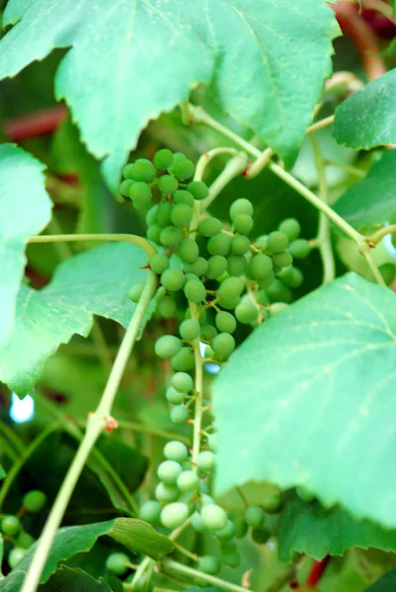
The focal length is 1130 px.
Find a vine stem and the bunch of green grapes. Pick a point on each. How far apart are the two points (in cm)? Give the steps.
Vine stem: at (323, 219), depth: about 50.2 cm
Bunch of green grapes: at (207, 318), depth: about 43.9 cm
Gap in the image plane: about 6.7 cm
Depth gap = 50.2 - 43.9 = 6.3 cm
Distance = sqrt(gap in the image plane^2 + depth gap^2) = sqrt(6.7^2 + 6.3^2) = 9.2 cm
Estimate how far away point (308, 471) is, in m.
0.347
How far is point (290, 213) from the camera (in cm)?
56.1
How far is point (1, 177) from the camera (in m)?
0.397
